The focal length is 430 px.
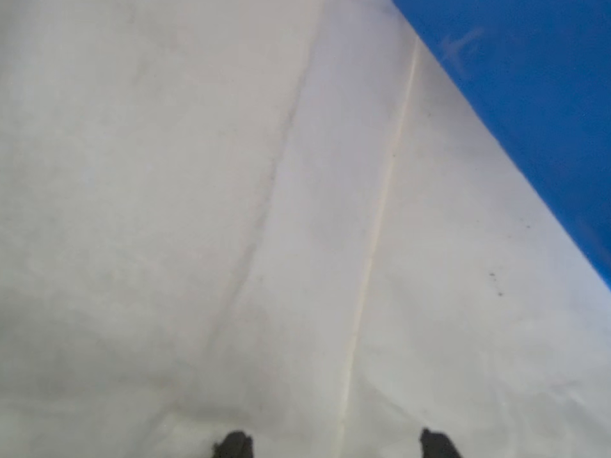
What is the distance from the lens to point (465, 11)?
153 millimetres

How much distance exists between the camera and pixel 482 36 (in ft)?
0.49

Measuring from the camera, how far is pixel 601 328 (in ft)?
0.53

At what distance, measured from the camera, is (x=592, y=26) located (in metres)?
0.12

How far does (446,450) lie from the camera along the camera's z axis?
8.5 cm

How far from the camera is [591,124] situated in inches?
4.86

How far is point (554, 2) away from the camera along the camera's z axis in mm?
129

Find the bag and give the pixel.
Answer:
(59, 137)

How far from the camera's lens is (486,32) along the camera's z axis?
147 millimetres
